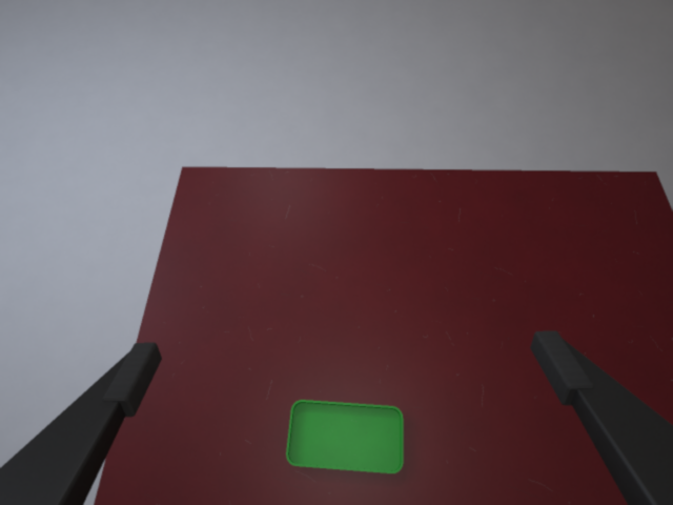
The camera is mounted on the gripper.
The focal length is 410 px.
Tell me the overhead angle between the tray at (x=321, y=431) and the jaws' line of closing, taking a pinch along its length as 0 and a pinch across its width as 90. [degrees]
5°
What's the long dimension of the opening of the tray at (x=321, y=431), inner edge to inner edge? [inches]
4.4 inches
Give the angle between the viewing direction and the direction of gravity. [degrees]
28°
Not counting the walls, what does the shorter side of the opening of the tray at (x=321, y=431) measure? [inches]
2.3 inches
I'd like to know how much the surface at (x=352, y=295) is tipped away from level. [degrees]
0°
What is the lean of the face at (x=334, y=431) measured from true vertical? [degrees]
90°
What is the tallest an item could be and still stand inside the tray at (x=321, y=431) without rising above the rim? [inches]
0.3 inches
